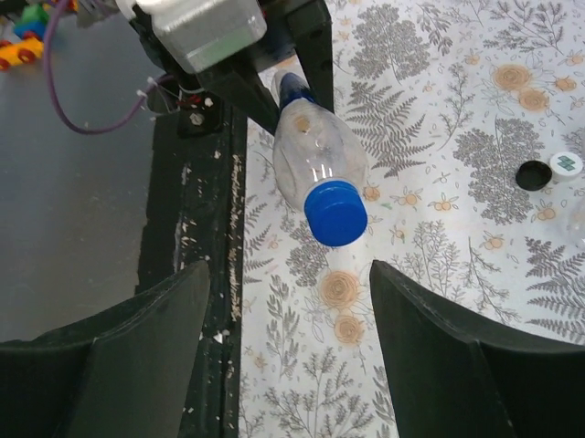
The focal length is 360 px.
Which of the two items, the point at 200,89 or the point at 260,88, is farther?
the point at 200,89

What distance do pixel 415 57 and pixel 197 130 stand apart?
315mm

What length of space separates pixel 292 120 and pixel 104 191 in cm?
41.2

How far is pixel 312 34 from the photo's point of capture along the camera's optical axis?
0.193m

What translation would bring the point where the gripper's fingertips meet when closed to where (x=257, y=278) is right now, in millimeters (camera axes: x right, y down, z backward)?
(-39, 44, -257)

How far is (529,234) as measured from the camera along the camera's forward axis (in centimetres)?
35.0

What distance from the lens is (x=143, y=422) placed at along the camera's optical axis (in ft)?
0.277

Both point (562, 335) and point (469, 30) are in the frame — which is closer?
point (562, 335)

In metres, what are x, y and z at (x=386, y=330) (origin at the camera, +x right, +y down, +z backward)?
(0.032, 0.038, -0.125)

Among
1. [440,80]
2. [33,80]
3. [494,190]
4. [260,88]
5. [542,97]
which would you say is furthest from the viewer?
[33,80]

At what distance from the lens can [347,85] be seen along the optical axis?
48.2cm

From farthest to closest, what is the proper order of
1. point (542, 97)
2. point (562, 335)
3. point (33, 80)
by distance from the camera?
1. point (33, 80)
2. point (542, 97)
3. point (562, 335)

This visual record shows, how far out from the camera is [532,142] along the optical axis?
0.385 m

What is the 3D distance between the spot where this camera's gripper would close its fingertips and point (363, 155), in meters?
0.097

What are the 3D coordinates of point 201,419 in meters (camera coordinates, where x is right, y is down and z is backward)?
(-0.094, 0.202, -0.365)

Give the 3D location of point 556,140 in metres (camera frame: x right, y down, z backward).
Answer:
(0.282, -0.089, -0.380)

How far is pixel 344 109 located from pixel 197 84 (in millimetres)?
220

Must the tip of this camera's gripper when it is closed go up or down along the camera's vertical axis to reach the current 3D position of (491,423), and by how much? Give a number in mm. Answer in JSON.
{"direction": "down", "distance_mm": 17}

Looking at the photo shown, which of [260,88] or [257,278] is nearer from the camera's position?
[260,88]

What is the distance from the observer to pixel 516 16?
0.456 metres

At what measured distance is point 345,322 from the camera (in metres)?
0.363

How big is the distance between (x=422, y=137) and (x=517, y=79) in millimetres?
132

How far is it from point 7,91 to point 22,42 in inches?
4.04

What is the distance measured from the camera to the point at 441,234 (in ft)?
1.223

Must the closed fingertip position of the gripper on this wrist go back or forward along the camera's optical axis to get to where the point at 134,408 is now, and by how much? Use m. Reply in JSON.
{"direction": "back", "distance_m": 0.069}

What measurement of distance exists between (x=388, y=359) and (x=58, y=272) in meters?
0.509

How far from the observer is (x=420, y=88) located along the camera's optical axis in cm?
45.1
